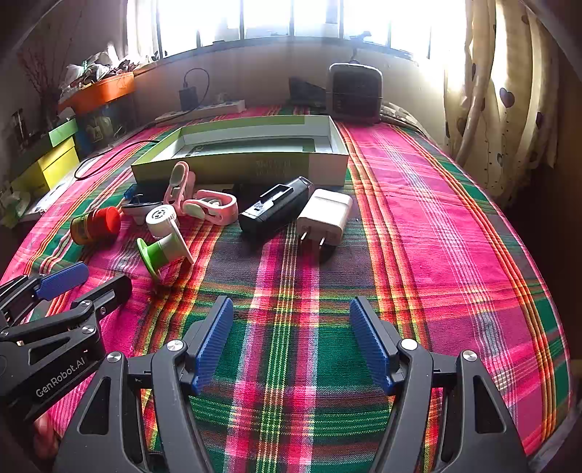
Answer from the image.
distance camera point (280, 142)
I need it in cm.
About 29.5 centimetres.

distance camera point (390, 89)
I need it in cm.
About 48.6 centimetres.

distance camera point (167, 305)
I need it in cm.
About 12.4 centimetres.

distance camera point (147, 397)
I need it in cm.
About 8.1 centimetres.

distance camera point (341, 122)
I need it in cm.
About 40.3 centimetres.

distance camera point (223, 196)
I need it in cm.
About 18.0 centimetres.

